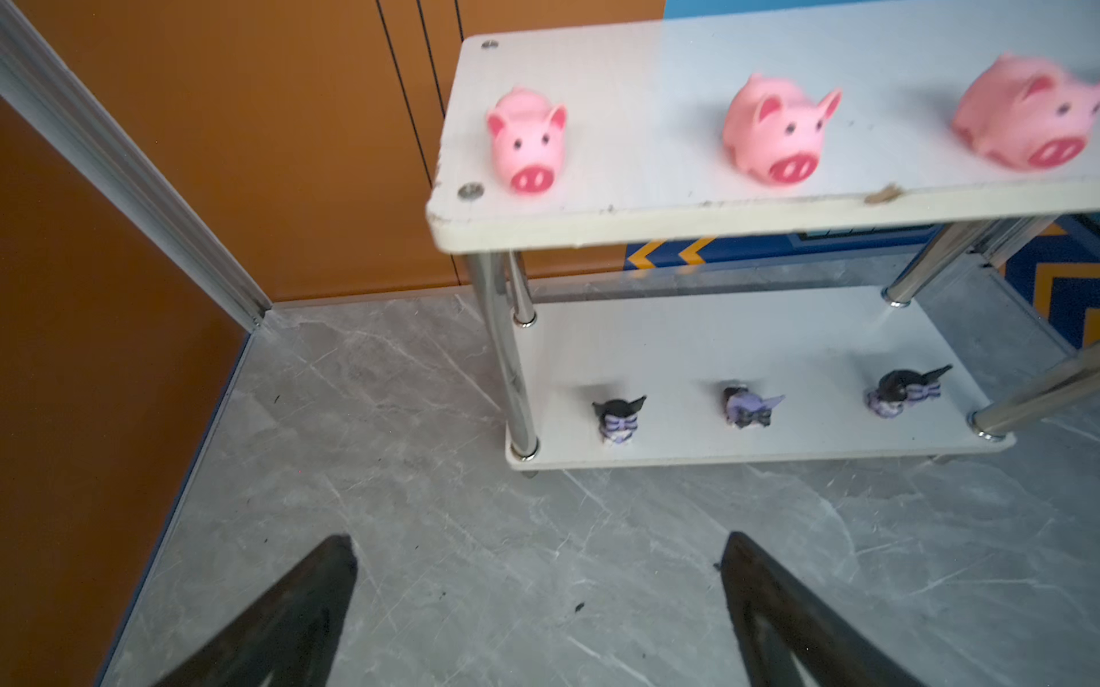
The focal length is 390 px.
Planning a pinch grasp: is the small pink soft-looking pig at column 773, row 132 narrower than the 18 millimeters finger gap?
No.
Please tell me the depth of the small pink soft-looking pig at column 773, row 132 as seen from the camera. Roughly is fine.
I'd estimate 6 inches.
